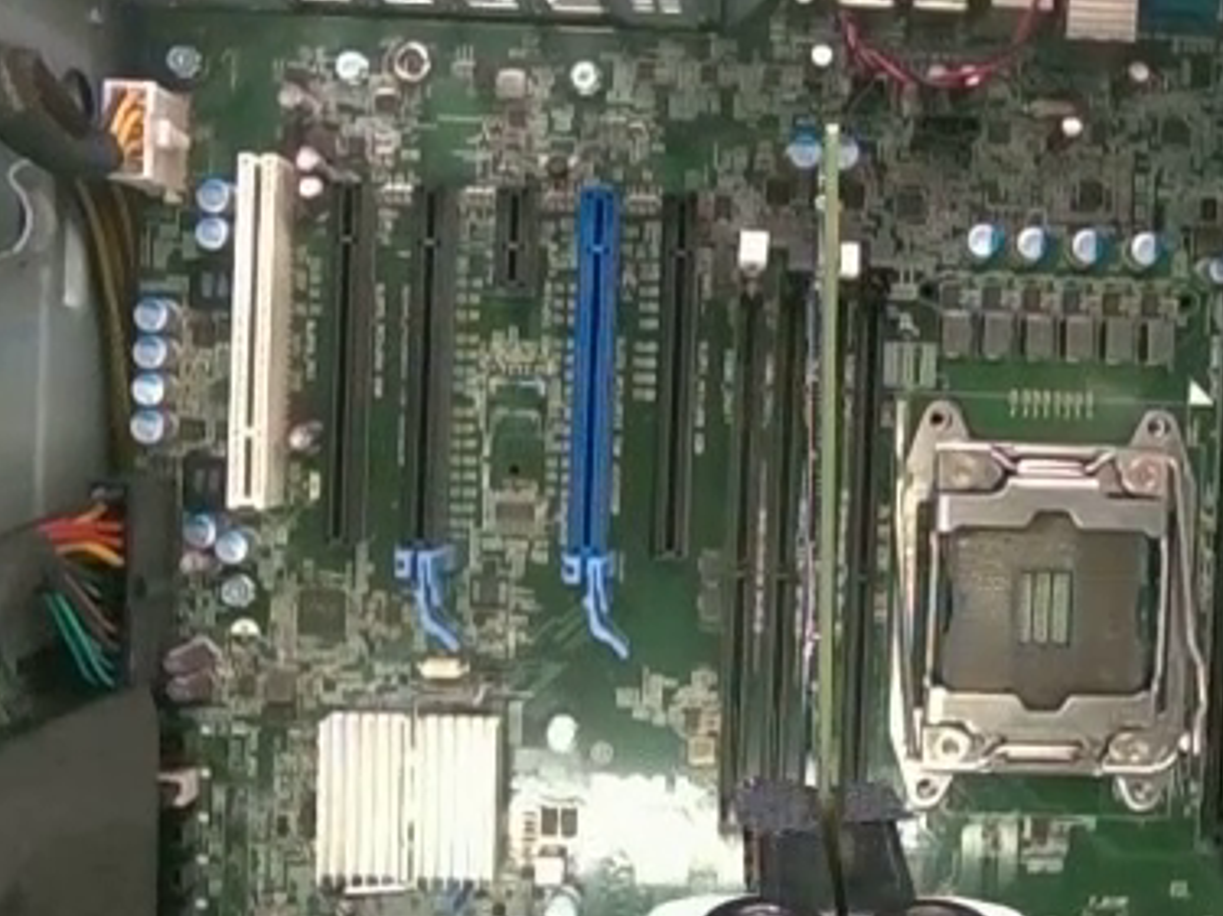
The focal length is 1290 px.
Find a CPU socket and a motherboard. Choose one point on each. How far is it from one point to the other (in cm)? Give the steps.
CPU socket: pixel (1048, 660), depth ≈ 32.8 cm
Motherboard: pixel (663, 422), depth ≈ 32.5 cm
Difference across the image ≈ 11.5 cm
Depth difference = 32.8 - 32.5 = 0.3 cm
Total distance = √(difference across the image² + depth difference²) = √(11.5² + 0.3²) = 11.5 cm
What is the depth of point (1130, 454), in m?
0.327
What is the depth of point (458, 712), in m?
0.325
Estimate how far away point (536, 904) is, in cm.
32.7
